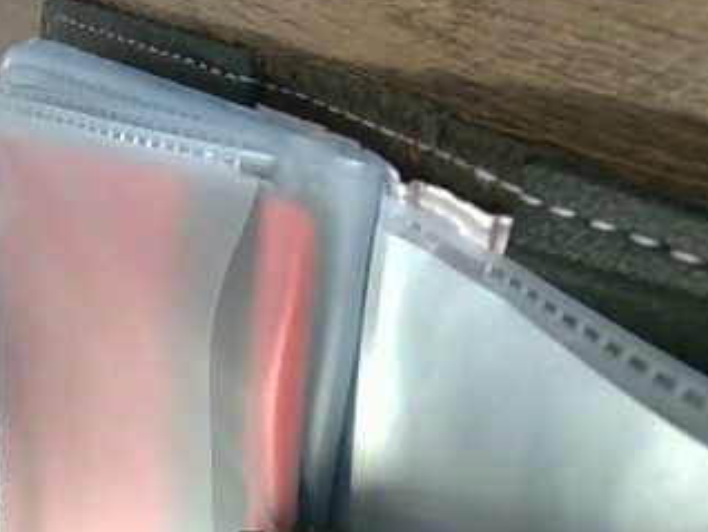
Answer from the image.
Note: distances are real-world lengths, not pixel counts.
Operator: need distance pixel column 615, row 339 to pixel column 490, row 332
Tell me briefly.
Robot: I'd say 10 millimetres.
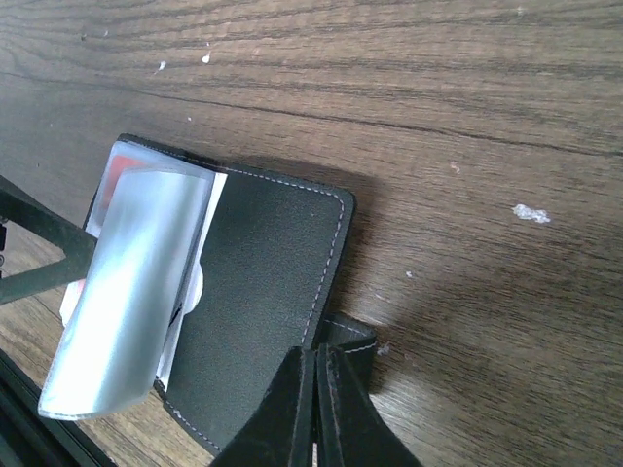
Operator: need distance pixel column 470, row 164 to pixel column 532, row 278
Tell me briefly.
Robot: I'd say 38 millimetres.
